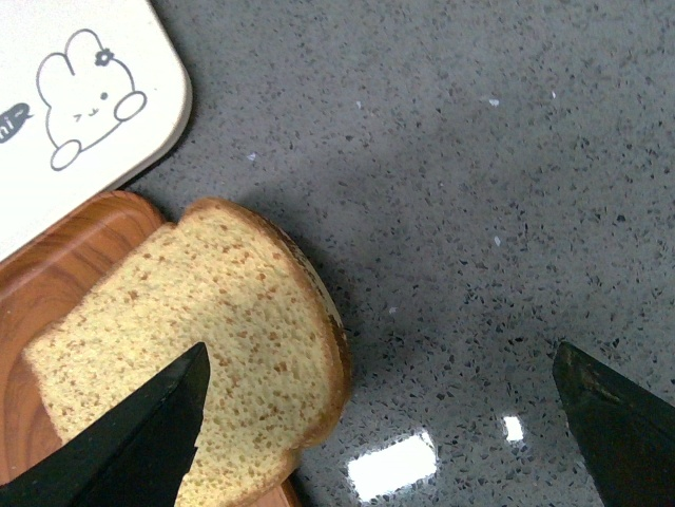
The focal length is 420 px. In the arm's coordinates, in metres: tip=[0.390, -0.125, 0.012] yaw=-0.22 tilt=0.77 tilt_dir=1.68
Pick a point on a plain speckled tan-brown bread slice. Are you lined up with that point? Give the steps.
Plain speckled tan-brown bread slice: at (222, 279)
Where the gripper would land, going straight down: (410, 348)
Gap right in the picture ≈ -0.065 m
Gap up in the picture ≈ 0.023 m
Picture right, in the arm's axes = (cos(yaw), sin(yaw)) = (cos(-0.22), sin(-0.22)) = (0.976, -0.218)
Picture up, in the arm's axes = (-sin(yaw), cos(yaw)) = (0.218, 0.976)
Move = gap right × picture right + gap up × picture up = -0.065 × (0.976, -0.218) + 0.023 × (0.218, 0.976) = (-0.058, 0.037) m
Goal = tip + move = (0.390, -0.125) + (-0.058, 0.037) = (0.332, -0.088) m
Distance to move = √((-0.058)² + 0.037²) = 0.069 m
Lined up (within 0.02 m)? 0.069 ≥ 0.02, so no
